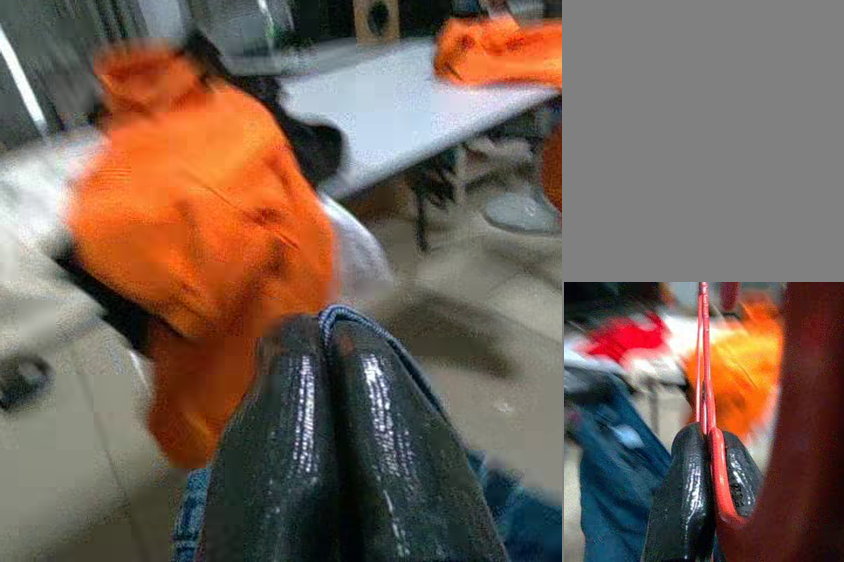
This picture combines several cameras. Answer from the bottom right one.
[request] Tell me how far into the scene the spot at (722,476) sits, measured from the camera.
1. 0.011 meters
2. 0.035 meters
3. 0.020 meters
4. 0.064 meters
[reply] 4
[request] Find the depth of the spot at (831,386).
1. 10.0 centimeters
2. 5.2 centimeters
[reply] 2
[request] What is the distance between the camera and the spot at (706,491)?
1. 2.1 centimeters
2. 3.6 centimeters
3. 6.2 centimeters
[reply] 3
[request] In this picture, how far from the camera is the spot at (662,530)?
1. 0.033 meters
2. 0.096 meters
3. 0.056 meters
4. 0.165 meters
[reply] 3
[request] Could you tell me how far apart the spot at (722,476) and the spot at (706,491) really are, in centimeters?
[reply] 0.6 centimeters.
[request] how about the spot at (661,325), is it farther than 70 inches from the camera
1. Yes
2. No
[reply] 2
